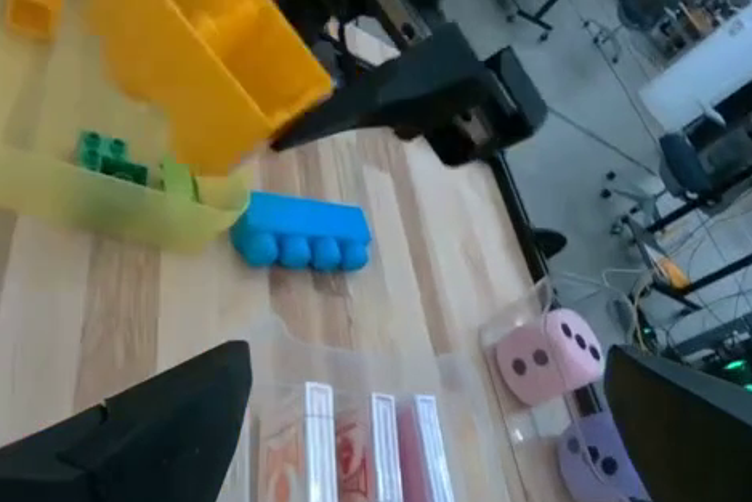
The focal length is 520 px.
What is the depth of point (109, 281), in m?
0.35
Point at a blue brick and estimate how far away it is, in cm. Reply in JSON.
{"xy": [297, 233], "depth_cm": 43.9}
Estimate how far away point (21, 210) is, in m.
0.33
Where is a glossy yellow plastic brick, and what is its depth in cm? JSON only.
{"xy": [37, 15], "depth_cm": 38.6}
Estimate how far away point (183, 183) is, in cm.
38.6
